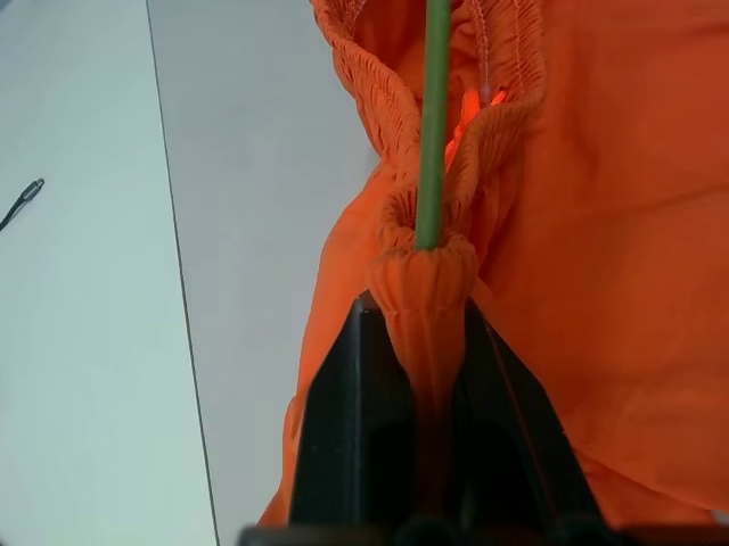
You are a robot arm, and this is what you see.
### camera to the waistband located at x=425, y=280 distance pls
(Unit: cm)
The depth is 6.4 centimetres.

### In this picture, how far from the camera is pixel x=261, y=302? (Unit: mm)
It's 270 millimetres away.

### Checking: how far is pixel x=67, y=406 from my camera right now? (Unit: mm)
334 millimetres, roughly.

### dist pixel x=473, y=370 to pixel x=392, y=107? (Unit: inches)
Approximately 3.0 inches.

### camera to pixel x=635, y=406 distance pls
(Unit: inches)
I'd say 6.1 inches.

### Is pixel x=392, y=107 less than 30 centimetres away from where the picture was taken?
Yes

